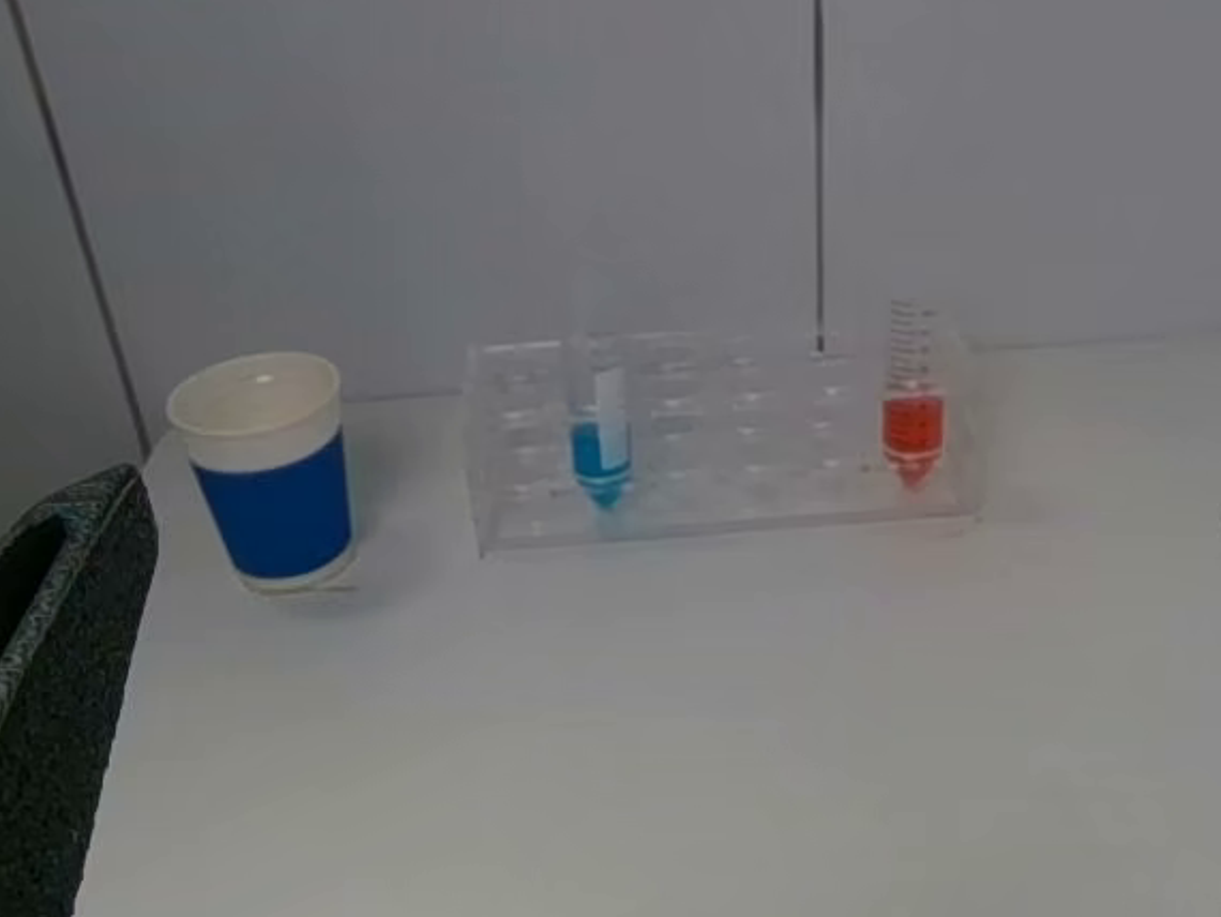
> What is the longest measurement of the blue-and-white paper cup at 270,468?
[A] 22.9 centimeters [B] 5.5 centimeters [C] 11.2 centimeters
C
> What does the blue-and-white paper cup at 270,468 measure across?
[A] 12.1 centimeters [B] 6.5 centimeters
B
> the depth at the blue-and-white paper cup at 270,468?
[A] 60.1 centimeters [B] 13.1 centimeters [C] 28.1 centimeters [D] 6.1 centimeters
A
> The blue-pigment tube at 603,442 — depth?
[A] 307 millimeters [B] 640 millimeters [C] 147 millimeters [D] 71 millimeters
B
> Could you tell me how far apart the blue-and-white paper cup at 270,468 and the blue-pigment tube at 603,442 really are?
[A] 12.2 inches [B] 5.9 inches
B
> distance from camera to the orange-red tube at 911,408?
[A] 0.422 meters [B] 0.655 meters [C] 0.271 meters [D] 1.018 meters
B
